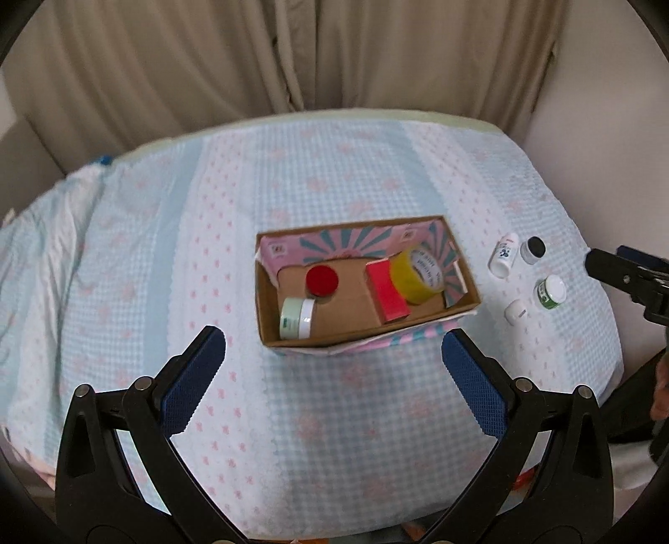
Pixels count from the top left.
### How far away does point (x=260, y=439) sit from the point where this was shot (centimetres)?
About 28.7 centimeters.

### distance camera point (x=511, y=234)
(in centimetres)
The camera is 45.2 centimeters from point (x=511, y=234).

### Is it the case that point (x=139, y=312) lies farther from the camera than point (x=387, y=432)?
Yes.

### Is point (x=278, y=109) further away from the camera than point (x=282, y=244)?
Yes.

### Depth of point (x=506, y=204) from the viewer (centimetres)?
Estimated at 53.2 centimeters.

